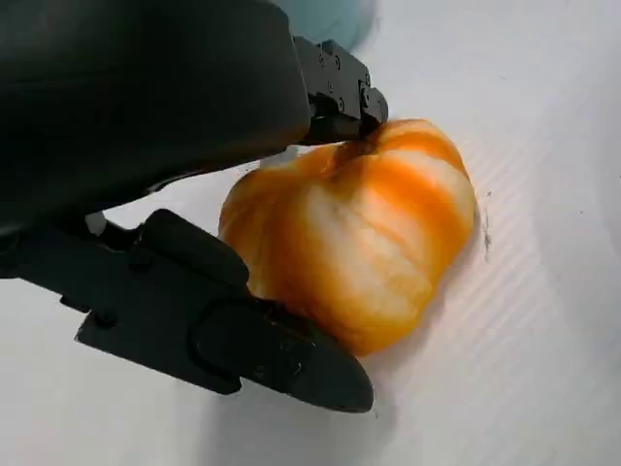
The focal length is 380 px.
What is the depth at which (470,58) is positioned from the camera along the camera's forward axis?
188 mm

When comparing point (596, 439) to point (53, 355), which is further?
point (53, 355)

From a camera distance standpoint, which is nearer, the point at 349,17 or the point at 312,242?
the point at 312,242

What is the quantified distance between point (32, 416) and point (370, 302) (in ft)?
0.74

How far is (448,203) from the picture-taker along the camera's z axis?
12.4cm

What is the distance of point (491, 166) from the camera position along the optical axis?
0.15 metres

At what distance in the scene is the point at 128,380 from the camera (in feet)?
0.64

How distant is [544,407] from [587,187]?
77 mm

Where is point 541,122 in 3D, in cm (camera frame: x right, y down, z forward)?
(9.2, -4.6, 15.4)

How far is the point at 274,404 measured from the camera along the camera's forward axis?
15.1cm

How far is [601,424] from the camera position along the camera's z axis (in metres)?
0.10

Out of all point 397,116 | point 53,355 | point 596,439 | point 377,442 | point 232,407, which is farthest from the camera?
point 53,355

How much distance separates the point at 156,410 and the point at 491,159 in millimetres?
187

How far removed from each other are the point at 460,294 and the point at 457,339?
0.63 inches

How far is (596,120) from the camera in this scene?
0.475 feet

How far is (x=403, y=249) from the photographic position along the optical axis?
4.60 inches

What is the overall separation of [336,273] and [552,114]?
11.7 cm

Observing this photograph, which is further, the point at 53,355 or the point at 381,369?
the point at 53,355

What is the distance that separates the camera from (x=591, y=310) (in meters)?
0.12

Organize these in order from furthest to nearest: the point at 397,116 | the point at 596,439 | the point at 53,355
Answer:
the point at 53,355 → the point at 397,116 → the point at 596,439

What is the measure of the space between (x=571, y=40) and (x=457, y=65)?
0.05 metres

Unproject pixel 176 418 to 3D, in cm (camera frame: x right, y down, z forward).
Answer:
(-6.3, 8.3, 17.0)

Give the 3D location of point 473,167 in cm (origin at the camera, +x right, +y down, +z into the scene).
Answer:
(6.6, -2.8, 15.8)
